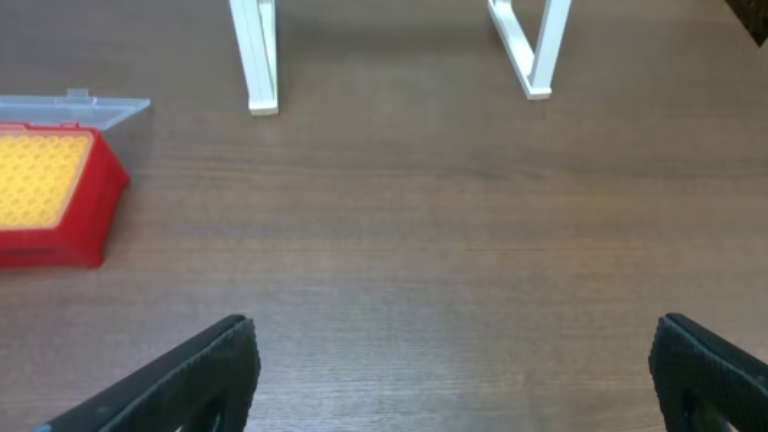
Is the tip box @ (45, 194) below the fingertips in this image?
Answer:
no
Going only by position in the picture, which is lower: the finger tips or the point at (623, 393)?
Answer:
the point at (623, 393)
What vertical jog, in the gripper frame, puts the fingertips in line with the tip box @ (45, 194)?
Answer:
down 0.082 meters
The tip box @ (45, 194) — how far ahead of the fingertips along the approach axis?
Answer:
0.186 meters
